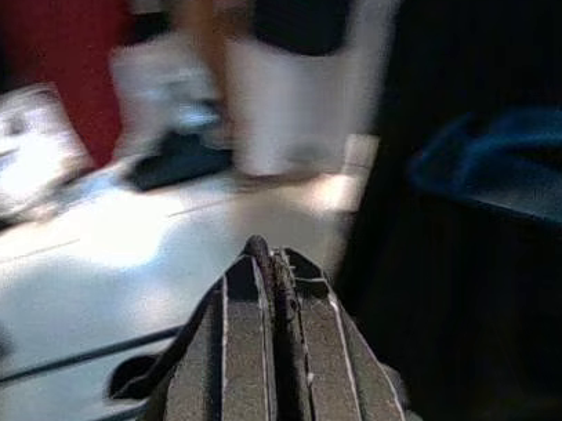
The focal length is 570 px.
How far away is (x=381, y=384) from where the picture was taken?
76 millimetres

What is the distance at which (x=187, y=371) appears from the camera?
0.075 m

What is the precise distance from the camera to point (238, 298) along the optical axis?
0.086 meters

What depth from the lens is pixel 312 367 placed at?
0.076 metres

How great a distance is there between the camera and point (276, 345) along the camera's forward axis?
8.3 cm

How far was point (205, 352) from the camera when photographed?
0.077m

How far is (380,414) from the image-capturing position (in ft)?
0.237
